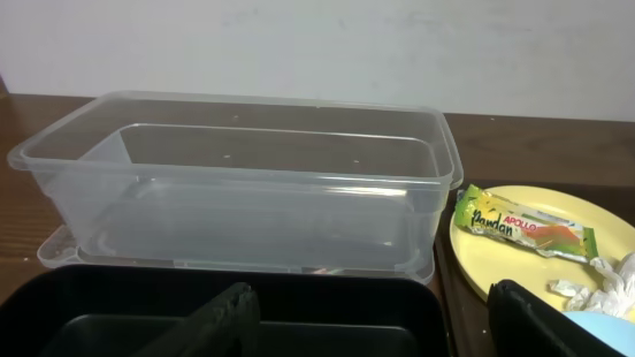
Input: quick check: the snack wrapper @ column 495, row 218 left or right of the tool tip
Output: Going by the photo, right.
Input: fingertips—the yellow plate @ column 495, row 260 distance?
Output: Distance is 26.7 cm.
Input: how far ahead along the gripper direction is the snack wrapper @ column 495, row 218
Output: 23.2 cm.
